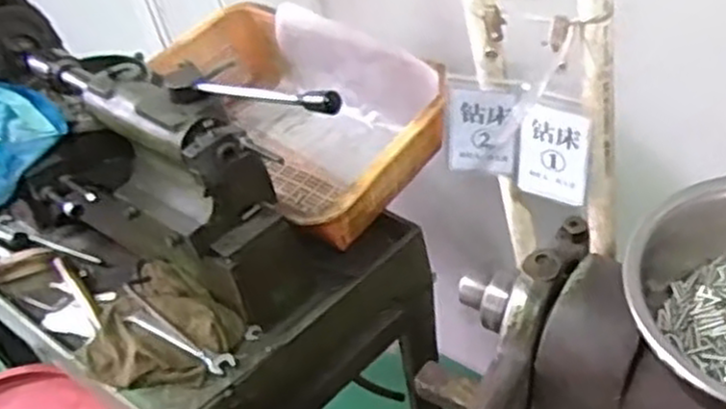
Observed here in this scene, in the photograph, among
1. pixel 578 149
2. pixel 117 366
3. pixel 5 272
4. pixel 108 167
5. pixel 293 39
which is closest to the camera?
pixel 578 149

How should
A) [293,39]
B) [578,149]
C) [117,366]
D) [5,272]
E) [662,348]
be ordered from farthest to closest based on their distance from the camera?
[293,39] → [5,272] → [117,366] → [578,149] → [662,348]

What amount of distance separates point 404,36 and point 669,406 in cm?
79.3

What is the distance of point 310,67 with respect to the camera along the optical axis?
115.3 centimetres

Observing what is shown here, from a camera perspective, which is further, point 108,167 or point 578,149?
point 108,167

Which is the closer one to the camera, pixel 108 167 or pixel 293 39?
pixel 108 167

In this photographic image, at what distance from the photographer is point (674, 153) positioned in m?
1.03

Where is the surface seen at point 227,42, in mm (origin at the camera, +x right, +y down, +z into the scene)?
(-185, -228, 1189)

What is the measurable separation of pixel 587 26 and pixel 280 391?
51.6cm

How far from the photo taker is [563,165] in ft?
2.11

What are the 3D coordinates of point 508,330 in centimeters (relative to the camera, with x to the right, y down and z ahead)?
(9.6, 8.3, 49.5)

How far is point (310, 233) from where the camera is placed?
3.001ft

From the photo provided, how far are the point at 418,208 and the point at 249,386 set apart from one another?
1.866 feet

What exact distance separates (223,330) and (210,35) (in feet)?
1.66

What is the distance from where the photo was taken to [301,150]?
1097 mm

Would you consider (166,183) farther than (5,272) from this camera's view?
No

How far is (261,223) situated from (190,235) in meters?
0.07

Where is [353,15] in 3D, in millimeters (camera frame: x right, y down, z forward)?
(-7, -272, 1178)

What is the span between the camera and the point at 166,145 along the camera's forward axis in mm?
785

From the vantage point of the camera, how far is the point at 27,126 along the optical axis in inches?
33.85

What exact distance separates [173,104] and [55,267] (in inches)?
13.70

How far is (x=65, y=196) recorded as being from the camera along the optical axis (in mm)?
837

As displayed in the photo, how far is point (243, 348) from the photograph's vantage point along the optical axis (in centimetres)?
82.5
